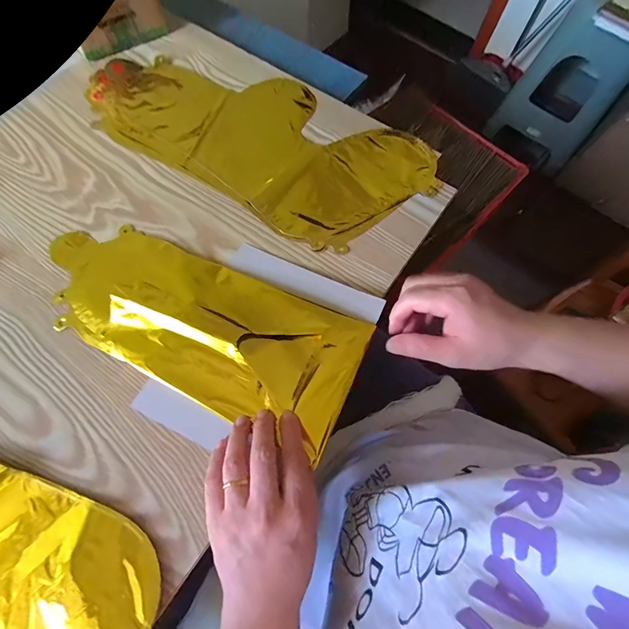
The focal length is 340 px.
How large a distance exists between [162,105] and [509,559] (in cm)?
57.2

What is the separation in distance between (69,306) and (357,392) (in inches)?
14.90

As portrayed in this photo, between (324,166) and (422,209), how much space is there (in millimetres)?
131

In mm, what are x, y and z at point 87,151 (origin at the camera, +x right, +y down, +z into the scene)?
(-274, -197, 417)

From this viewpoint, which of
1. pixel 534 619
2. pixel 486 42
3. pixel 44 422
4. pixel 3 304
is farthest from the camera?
pixel 486 42

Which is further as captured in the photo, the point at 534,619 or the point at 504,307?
the point at 504,307

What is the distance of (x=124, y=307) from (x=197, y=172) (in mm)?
189

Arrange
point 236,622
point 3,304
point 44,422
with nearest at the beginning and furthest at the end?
point 236,622
point 44,422
point 3,304

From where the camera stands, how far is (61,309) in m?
0.33

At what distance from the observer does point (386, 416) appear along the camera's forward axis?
1.512 feet

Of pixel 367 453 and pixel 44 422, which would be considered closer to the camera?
pixel 44 422

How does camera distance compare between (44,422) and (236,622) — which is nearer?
(236,622)

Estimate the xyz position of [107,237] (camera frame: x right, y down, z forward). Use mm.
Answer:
(-222, -83, 369)

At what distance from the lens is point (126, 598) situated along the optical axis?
24.7cm

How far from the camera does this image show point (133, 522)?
0.27m

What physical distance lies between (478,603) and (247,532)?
0.461ft

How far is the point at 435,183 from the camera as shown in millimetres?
418

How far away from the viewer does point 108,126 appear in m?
0.43

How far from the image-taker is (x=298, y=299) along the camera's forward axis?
338mm

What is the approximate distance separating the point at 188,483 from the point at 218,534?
0.06 metres

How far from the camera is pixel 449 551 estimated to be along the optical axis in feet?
0.66

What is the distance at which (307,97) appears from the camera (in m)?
0.47

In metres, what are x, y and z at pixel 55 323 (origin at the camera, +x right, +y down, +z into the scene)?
(-0.246, 0.009, 0.328)
